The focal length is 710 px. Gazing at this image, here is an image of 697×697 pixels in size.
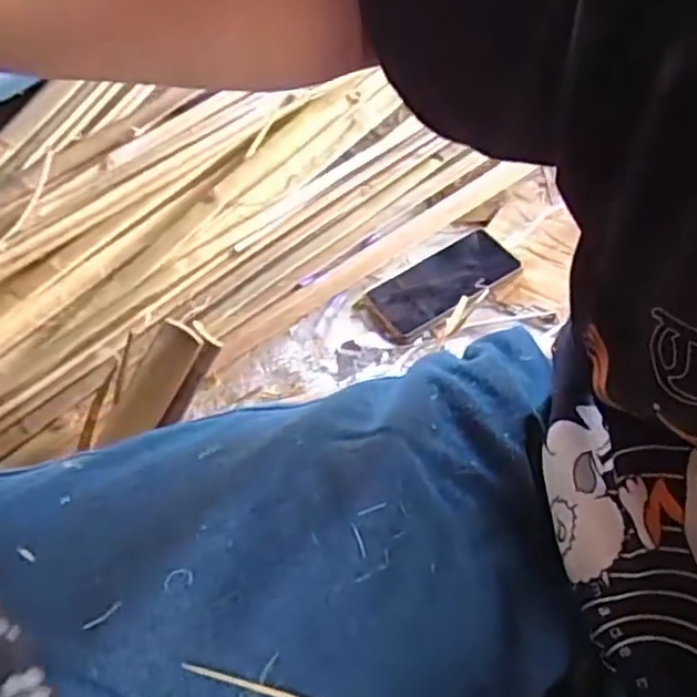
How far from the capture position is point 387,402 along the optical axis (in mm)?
379

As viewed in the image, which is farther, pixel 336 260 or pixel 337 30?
pixel 336 260

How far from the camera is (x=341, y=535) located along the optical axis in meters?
0.314

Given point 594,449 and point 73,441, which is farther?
point 73,441

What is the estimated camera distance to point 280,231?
779mm

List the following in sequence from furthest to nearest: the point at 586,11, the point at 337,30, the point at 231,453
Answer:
the point at 337,30 > the point at 231,453 > the point at 586,11

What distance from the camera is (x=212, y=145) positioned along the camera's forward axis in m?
0.833

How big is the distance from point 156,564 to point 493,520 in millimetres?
157

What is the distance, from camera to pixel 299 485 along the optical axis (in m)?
0.322

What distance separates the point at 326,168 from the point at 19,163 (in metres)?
0.368

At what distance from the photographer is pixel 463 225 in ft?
2.616

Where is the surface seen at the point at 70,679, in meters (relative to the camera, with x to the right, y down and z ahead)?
(-0.096, 0.115, 0.262)

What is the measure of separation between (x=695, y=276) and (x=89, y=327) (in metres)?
0.622

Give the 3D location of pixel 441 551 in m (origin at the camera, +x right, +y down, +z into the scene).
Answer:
(0.045, 0.096, 0.332)

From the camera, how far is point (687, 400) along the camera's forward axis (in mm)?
256

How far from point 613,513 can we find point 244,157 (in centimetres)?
64.0

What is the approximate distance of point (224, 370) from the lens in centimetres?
70.6

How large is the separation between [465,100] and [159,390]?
37.9cm

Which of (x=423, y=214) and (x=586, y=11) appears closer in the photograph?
(x=586, y=11)

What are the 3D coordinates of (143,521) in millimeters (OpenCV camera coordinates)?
(-81, 70, 298)

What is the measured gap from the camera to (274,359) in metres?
0.707

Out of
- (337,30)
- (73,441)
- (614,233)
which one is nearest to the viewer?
(614,233)

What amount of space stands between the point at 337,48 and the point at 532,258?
0.426 metres
